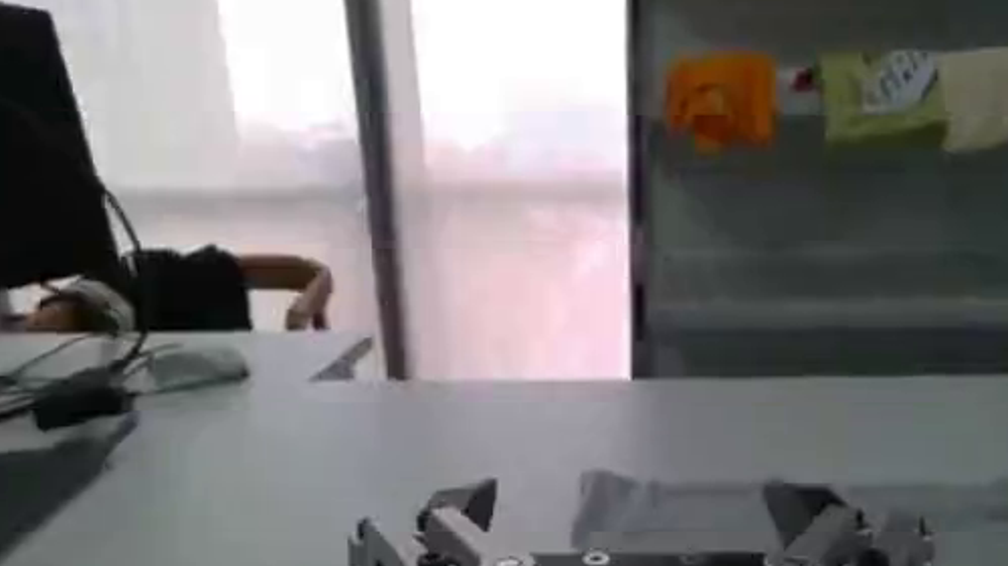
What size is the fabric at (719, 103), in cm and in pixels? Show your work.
Real span ≈ 17.6 cm
Edge pixels: (667, 103), (774, 103)
Span in pixels = 774 - 667 = 107 px
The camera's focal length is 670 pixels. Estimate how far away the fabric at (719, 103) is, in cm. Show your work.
Distance = focal length × real span / span in pixels = 670 × 17.6 / 107 = 110.2 cm
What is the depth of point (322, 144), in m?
1.81
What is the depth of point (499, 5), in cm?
164.7
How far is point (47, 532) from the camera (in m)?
0.44
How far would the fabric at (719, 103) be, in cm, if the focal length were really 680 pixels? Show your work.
Distance = focal length × real span / span in pixels = 680 × 17.6 / 107 = 111.9 cm
